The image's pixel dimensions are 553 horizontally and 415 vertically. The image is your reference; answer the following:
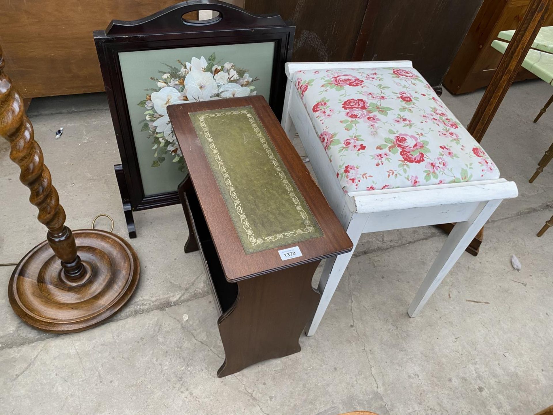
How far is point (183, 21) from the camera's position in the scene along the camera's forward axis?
1.27 m

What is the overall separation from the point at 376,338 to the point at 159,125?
3.73 feet

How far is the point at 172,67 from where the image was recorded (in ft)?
4.46

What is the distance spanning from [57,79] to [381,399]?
203 centimetres

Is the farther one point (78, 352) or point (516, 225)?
point (516, 225)

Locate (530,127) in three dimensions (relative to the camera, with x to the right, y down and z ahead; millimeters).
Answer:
(1647, -521, 2648)

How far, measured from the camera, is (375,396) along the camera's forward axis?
1.41 meters

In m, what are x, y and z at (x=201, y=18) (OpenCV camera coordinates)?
(-0.46, -1.14, 2.47)

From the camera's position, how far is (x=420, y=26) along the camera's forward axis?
6.89 feet

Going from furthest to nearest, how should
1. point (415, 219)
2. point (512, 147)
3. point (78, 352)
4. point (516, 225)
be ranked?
point (512, 147), point (516, 225), point (78, 352), point (415, 219)

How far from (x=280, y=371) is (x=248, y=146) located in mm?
789

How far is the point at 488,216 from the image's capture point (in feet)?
4.03

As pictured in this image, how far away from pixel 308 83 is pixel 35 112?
1.65m

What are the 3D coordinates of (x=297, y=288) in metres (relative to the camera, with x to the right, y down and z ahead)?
(0.06, 0.23, 1.14)

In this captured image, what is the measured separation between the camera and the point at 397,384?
4.73ft

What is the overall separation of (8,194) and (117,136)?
0.76 m

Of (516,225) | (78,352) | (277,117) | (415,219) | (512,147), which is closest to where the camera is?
(415,219)

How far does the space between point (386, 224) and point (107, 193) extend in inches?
51.4

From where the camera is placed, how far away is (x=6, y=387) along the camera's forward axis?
129 cm

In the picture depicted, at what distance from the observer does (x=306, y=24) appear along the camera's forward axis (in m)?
1.87

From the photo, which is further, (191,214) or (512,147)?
(512,147)

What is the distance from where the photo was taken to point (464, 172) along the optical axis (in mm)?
1132

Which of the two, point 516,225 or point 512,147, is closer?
point 516,225
